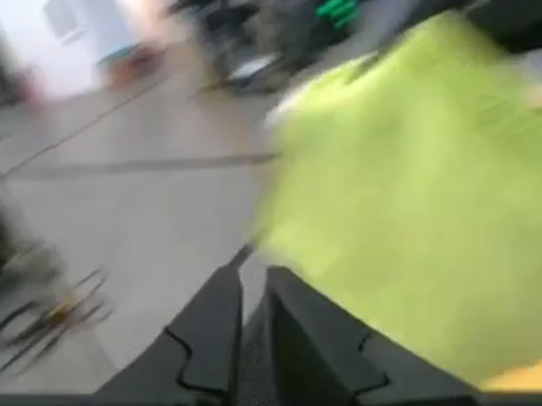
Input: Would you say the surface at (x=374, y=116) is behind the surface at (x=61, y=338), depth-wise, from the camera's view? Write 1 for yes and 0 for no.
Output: 0
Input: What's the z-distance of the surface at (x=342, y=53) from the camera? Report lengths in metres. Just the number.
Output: 4.60
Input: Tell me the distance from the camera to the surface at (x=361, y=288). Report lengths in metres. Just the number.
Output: 0.20
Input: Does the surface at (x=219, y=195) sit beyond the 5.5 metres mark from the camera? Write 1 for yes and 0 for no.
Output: 0
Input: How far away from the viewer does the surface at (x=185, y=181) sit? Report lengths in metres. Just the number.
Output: 3.10
